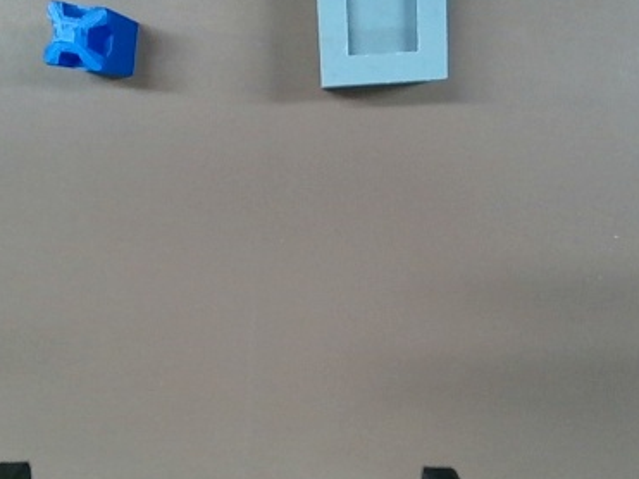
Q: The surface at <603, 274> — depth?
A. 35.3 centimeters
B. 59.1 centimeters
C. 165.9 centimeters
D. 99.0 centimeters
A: B
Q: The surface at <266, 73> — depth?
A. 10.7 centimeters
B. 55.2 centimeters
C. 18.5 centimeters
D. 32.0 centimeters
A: B
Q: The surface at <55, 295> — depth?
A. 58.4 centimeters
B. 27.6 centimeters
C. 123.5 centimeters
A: A
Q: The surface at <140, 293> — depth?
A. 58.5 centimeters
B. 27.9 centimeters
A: A
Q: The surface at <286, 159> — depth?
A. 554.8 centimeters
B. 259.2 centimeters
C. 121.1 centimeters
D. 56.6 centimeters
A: D
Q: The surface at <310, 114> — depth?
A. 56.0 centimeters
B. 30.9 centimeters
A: A
